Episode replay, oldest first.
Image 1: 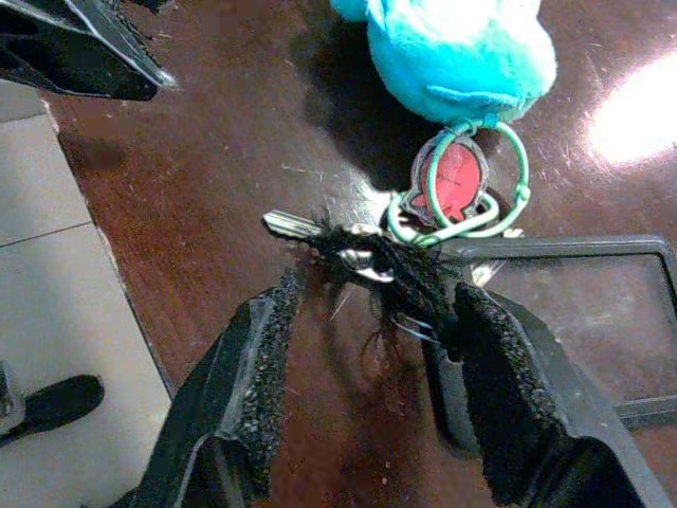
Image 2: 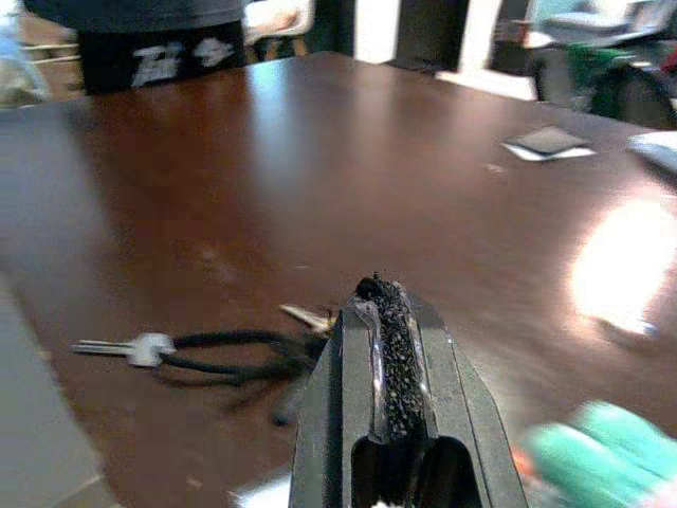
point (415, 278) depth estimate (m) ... 0.271
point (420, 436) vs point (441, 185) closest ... point (420, 436)
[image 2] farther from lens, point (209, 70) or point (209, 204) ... point (209, 70)
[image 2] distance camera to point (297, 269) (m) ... 0.274
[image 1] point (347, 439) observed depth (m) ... 0.122
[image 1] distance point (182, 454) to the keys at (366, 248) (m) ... 0.083
